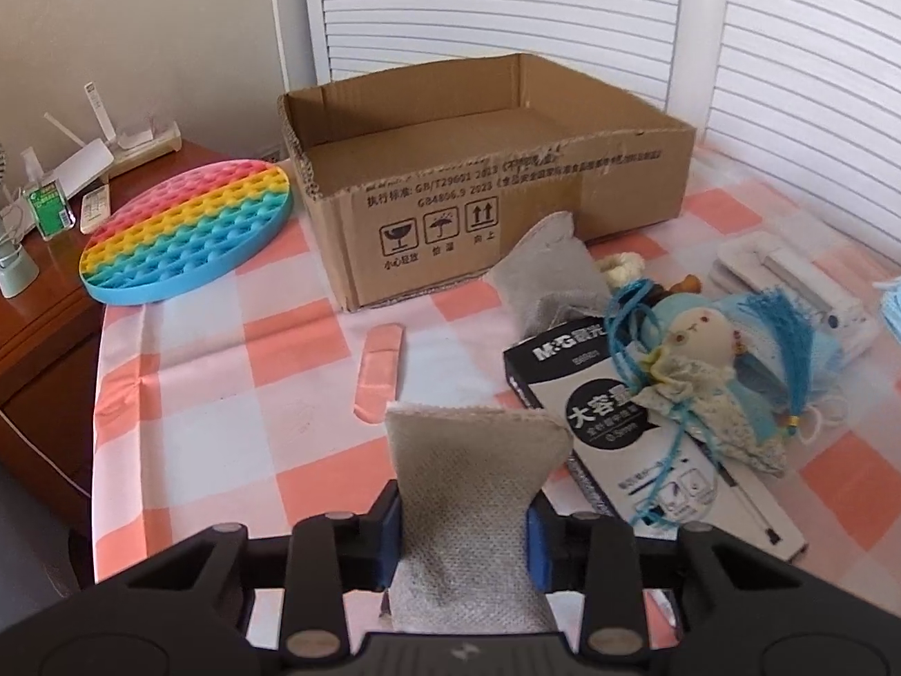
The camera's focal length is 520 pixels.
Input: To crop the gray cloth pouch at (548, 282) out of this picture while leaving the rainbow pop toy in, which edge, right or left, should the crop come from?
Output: right
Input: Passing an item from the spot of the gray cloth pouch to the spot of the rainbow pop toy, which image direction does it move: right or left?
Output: left
